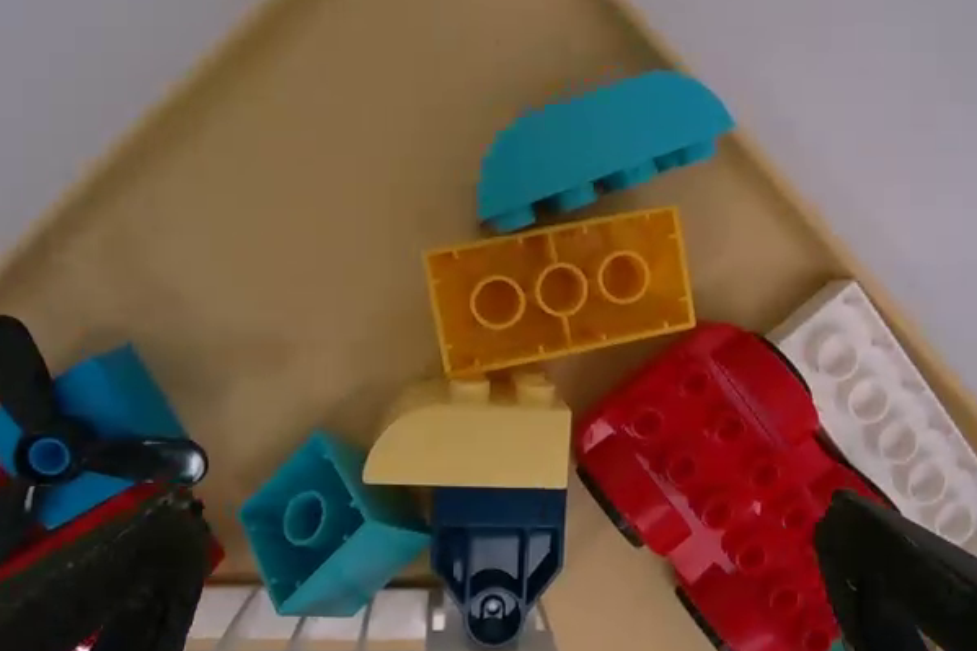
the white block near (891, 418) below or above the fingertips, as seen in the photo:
above
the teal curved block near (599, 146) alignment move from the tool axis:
21 millimeters to the right and 37 millimeters up
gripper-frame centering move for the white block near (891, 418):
110 millimeters to the right and 39 millimeters down
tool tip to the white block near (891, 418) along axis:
77 millimeters
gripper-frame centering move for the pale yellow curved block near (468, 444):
10 millimeters to the left and 27 millimeters down
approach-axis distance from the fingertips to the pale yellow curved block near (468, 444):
51 millimeters
